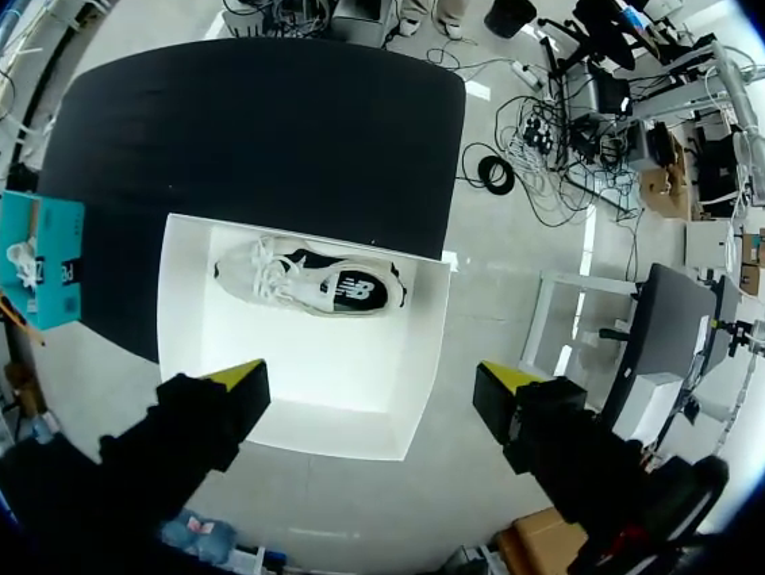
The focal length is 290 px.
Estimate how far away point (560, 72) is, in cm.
113.8
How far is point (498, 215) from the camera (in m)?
1.282
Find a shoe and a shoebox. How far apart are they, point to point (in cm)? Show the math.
Shoe: pixel (276, 271), depth ≈ 38.2 cm
Shoebox: pixel (352, 379), depth ≈ 48.1 cm
Offset across the image ≈ 21.9 cm
Depth offset = 48.1 - 38.2 = 9.9 cm
Distance = √(offset across the image² + depth offset²) = √(21.9² + 9.9²) = 24.0 cm
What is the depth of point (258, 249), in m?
0.388
